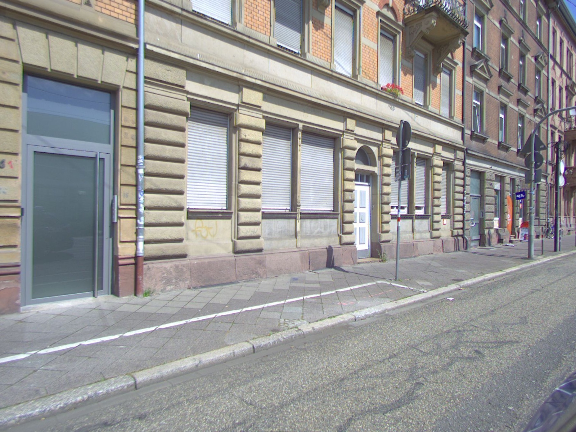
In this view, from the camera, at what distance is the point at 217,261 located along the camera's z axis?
23.0 feet

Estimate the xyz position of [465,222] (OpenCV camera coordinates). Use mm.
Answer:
(7246, 244, 14773)

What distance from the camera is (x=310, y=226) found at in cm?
896

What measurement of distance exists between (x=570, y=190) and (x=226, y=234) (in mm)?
30757

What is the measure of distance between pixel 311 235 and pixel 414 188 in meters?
5.19

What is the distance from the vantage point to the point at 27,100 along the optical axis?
16.9 ft

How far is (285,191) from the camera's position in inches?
339

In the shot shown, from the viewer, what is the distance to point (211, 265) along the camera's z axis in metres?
6.89

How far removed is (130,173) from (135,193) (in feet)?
1.13

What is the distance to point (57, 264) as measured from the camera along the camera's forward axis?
5484 mm

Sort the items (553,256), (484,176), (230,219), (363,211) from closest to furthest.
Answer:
(230,219) < (363,211) < (553,256) < (484,176)

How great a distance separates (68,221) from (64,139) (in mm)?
1239

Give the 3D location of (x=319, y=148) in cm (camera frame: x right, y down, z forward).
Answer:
(83, -171, 942)

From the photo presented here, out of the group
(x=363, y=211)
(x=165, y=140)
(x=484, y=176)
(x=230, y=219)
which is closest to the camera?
(x=165, y=140)

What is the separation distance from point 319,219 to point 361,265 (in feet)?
5.70

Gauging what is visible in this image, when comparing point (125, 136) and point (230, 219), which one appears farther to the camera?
point (230, 219)

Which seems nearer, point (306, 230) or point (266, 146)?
point (266, 146)

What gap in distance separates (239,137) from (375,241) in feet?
18.6

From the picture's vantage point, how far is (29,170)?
17.1ft

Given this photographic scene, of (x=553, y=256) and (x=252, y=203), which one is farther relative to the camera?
(x=553, y=256)

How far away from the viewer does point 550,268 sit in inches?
416

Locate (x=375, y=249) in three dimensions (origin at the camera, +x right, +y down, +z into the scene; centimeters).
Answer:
(268, 98, 1104)

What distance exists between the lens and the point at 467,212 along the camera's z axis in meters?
14.8
